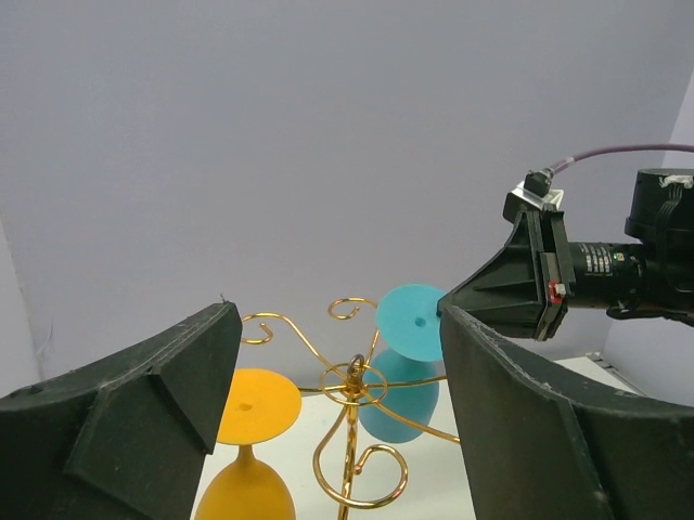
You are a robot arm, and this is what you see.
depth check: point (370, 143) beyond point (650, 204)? Yes.
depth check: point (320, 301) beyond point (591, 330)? No.
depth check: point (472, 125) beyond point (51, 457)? Yes.
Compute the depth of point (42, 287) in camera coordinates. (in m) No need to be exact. 0.65 metres.
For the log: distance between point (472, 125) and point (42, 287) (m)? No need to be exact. 0.74 metres.
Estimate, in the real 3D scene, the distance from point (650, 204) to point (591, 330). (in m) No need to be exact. 0.82 metres.
